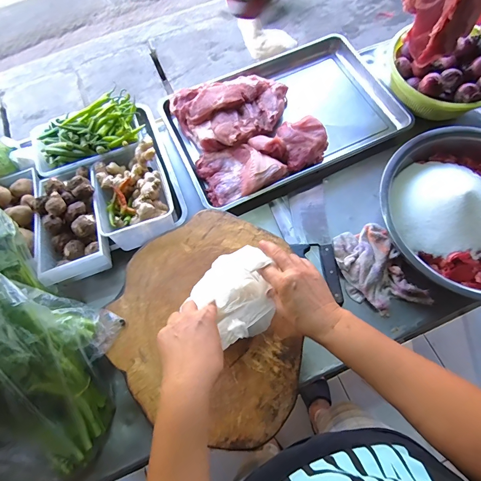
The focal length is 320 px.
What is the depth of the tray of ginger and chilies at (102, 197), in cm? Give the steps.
Endpoints: (112, 151), (145, 243)
Real span ~ 22.1 cm
Span in the image = sqrt((145 - 112)**2 + (243 - 151)**2) = 98 px
Distance = focal length * real span / span in the image = 320 * 22.1 / 98 = 72.2 cm
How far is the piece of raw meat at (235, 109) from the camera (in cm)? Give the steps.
Endpoints: (177, 119), (288, 89)
Real span ~ 30.0 cm
Span in the image = sqrt((288 - 177)**2 + (119 - 89)**2) = 115 px
Distance = focal length * real span / span in the image = 320 * 30.0 / 115 = 83.5 cm
